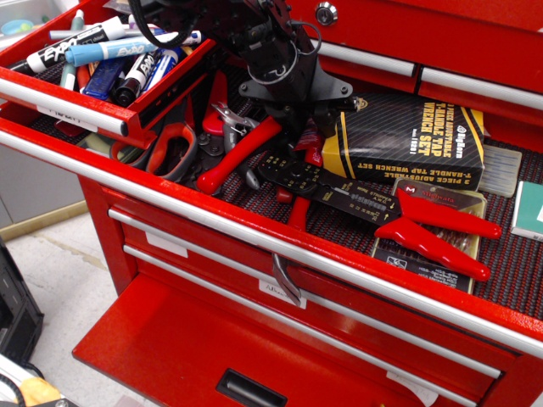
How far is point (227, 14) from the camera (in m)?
0.285
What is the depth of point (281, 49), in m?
0.365
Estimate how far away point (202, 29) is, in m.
0.291
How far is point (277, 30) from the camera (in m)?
0.364
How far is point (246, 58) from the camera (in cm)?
36.8
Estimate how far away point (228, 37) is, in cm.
31.9
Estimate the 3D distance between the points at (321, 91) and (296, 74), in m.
0.031
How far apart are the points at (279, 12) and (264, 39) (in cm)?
2.2
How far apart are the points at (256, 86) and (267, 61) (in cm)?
7.2
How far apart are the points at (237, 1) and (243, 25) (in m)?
0.013
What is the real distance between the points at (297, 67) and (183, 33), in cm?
11.8
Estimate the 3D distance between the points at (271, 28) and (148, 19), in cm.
9.1
